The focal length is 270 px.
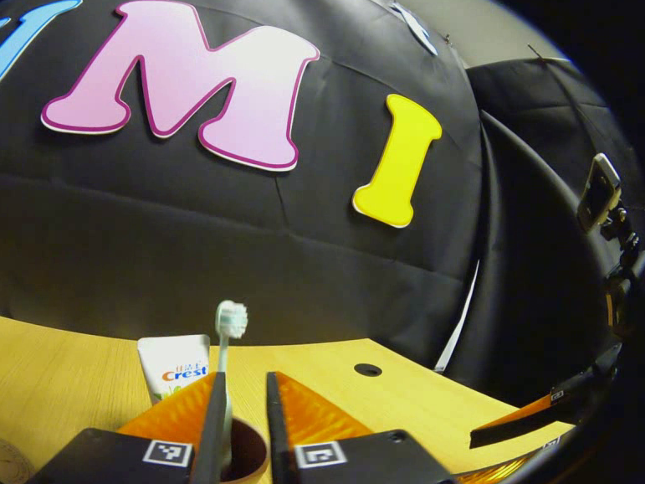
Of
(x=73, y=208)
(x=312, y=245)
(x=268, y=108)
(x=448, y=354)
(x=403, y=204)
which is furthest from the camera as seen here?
(x=448, y=354)

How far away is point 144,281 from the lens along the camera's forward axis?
0.972 feet

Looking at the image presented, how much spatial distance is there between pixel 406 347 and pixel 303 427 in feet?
2.108

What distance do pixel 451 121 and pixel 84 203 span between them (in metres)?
0.832

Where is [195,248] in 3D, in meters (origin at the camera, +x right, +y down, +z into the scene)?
(-0.170, 0.009, 0.330)

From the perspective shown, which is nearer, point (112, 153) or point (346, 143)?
point (112, 153)

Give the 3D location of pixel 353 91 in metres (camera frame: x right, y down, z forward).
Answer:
(0.079, -0.315, 0.431)

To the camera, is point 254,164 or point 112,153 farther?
point 254,164

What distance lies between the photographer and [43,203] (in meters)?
0.191

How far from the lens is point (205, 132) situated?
304mm

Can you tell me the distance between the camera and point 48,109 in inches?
6.22

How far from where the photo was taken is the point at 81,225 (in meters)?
0.232

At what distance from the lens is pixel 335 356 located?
0.419 metres

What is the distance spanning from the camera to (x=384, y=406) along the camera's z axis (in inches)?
10.77

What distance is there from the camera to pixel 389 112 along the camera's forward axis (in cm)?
48.5

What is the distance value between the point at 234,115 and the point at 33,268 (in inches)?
14.74

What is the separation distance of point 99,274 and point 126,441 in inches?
12.48

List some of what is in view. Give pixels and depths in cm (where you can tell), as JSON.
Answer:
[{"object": "toothpaste", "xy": [172, 365], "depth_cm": 11.9}, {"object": "toothbrush", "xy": [229, 321]}, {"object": "wooden worktop", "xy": [32, 368]}]
